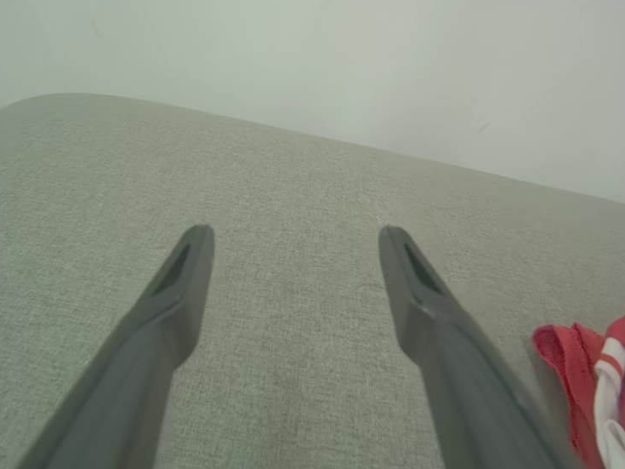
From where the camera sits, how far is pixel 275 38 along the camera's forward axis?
0.57 m

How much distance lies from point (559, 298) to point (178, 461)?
0.26 meters

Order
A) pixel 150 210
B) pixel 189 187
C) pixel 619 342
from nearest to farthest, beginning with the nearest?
pixel 619 342, pixel 150 210, pixel 189 187

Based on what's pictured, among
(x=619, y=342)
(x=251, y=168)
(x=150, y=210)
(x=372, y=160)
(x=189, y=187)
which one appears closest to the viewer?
(x=619, y=342)

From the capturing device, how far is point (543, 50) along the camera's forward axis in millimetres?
575

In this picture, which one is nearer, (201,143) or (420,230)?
(420,230)

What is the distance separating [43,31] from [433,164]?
0.59 meters

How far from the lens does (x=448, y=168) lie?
1.480 ft

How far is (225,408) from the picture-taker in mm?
184

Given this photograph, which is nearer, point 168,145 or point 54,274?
point 54,274

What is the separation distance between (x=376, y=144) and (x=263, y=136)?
0.28 m

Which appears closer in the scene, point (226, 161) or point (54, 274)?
point (54, 274)

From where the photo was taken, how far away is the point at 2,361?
0.18m

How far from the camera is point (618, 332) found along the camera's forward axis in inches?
8.05

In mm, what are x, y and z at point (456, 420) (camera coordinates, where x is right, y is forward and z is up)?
(24, 71, -31)

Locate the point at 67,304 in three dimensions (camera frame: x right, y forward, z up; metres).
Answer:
(-0.129, 0.207, -0.037)

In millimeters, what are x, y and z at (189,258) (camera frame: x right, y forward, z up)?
(-28, 93, -5)

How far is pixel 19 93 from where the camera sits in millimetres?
617

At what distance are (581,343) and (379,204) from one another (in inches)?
6.61

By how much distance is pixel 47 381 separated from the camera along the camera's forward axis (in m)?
0.17

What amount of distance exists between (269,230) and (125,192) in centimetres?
11.1

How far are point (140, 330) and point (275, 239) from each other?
0.20 meters

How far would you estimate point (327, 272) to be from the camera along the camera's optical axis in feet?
0.86
